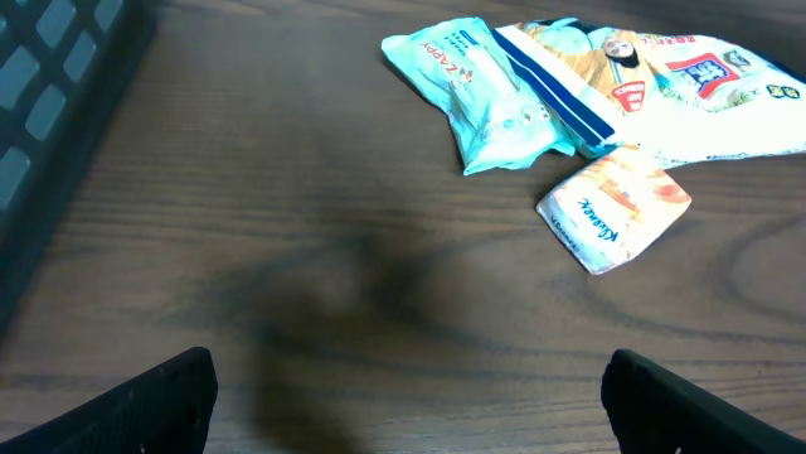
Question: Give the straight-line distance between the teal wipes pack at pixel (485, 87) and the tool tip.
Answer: The fingertips are 207 mm from the teal wipes pack at pixel (485, 87).

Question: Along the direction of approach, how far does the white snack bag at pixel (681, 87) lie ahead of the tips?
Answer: About 206 mm along the axis.

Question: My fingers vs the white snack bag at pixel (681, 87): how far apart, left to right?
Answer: Should be 180 mm right.

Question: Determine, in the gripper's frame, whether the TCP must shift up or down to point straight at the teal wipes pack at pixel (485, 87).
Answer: To aim directly at the teal wipes pack at pixel (485, 87), the end effector must shift, in its own frame, up.

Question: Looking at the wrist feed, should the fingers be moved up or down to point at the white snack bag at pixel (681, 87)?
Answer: Up, as the camera sees it.

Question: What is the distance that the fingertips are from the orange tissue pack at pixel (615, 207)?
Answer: About 191 mm from the orange tissue pack at pixel (615, 207).

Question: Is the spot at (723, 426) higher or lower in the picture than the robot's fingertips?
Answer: In the picture, the spot at (723, 426) appears lower than the robot's fingertips.

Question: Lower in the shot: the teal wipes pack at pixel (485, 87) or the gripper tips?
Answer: The gripper tips are lower in the shot.

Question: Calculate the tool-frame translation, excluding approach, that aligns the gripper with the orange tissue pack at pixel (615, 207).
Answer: Aligning the claw with the orange tissue pack at pixel (615, 207) in the gripper frame takes 121 mm right and 21 mm down.

